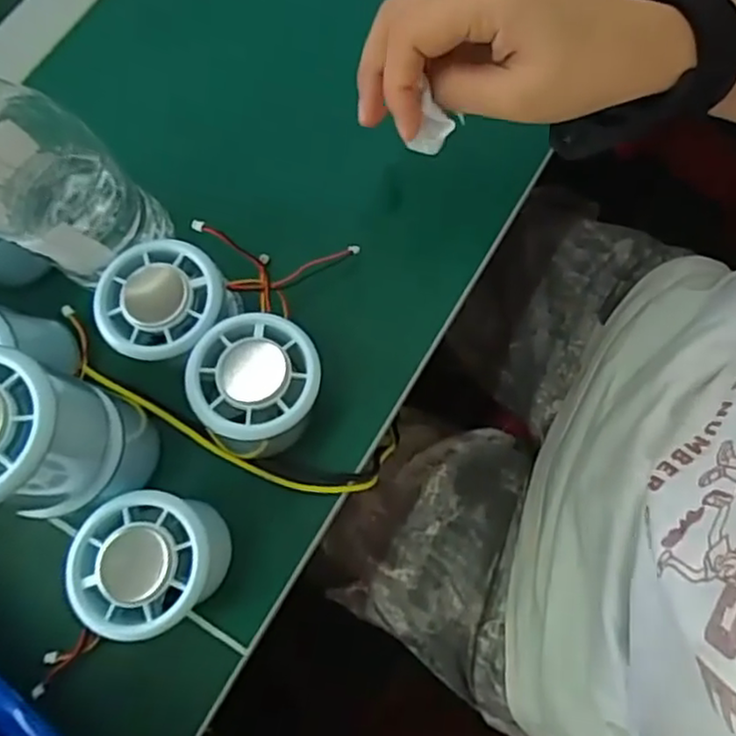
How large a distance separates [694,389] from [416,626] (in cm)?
27.3

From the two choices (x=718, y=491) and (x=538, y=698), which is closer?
(x=718, y=491)

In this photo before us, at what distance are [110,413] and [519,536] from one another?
30.9cm

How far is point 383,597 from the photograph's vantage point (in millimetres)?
538

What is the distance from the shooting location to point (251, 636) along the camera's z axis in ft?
1.151

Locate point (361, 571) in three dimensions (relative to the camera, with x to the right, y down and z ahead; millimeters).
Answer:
(-1, 151, 544)

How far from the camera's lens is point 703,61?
0.877ft

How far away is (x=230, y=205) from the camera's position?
50.6cm

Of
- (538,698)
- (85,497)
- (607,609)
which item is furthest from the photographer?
(538,698)

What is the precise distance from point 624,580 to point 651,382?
0.122 meters

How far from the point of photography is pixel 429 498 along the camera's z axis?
0.537m

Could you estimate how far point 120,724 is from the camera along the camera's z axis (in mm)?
350

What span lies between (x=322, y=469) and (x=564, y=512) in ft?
0.600

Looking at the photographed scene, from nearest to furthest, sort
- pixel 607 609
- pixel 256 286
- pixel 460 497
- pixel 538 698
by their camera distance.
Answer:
1. pixel 256 286
2. pixel 607 609
3. pixel 538 698
4. pixel 460 497

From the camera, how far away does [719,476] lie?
1.102 feet

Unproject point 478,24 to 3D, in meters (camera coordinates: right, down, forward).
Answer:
(0.044, -0.136, 0.246)

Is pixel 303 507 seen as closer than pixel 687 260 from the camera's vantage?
Yes

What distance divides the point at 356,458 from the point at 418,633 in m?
0.228

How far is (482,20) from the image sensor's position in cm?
24.5

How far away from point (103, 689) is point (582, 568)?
26.8 cm

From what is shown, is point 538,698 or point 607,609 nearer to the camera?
point 607,609

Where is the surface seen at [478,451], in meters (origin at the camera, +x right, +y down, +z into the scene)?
(0.095, 0.066, 0.571)

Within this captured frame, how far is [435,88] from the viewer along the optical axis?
274 mm
